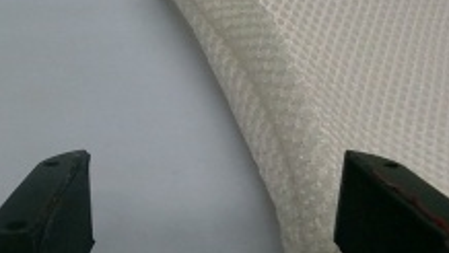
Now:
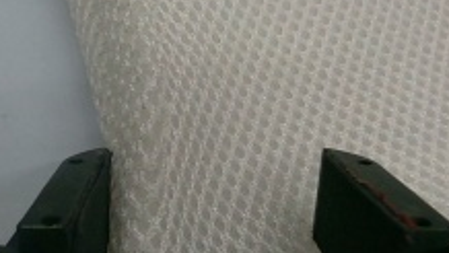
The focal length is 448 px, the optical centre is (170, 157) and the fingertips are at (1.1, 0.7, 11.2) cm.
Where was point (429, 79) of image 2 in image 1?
out of view
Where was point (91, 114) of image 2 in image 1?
[254, 170]
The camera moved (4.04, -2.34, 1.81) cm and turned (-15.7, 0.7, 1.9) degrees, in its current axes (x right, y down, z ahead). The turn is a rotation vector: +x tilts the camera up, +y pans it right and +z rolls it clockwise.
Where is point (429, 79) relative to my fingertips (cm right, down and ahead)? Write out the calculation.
Same point in image 1: out of view, so can't triangulate
Depth by eye ≈ 14.2 cm
Right of the camera = (x - centre x) * depth / focal length = (429 - 170) * 14.2 / 448 = 8.2 cm
Down from the camera = (y - centre y) * depth / focal length = (79 - 157) * 14.2 / 448 = -2.5 cm
From the fingertips = (right, down, depth) - fingertips = (8.2, -2.5, 14.2) - (1.1, 0.7, 11.2) = (7.1, -3.2, 3.0) cm
Between the fingers? no
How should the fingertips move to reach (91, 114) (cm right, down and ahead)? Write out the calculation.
Same point in image 1: (254, 170)
Lens distortion: small
Corrected for the turn = (254, 170) rotated by (15.7, -0.7, -1.9) degrees = (249, 42)
Disparity in x = 249 - 91 = 158 px
Pixels from centre = 249 - 170 = 79 px
Depth = (focal length * move right - pixels from centre * move ahead) / disparity = (448 * 4.04 - 79 * 1.81) / 158 = (1809.92 - 142.99) / 158 = 1666.93 / 158 = 10.6 cm
Right of the camera = (x - centre x) * depth / focal length = (91 - 170) * 10.6 / 448 = -1.9 cm
Down from the camera = (y - centre y) * depth / focal length = (114 - 157) * 10.6 / 448 = -1.0 cm
From the fingertips = (right, down, depth) - fingertips = (-1.9, -1.0, 10.6) - (1.1, 0.7, 11.2) = (-3.0, -1.7, -0.6) cm
Between the fingers? no
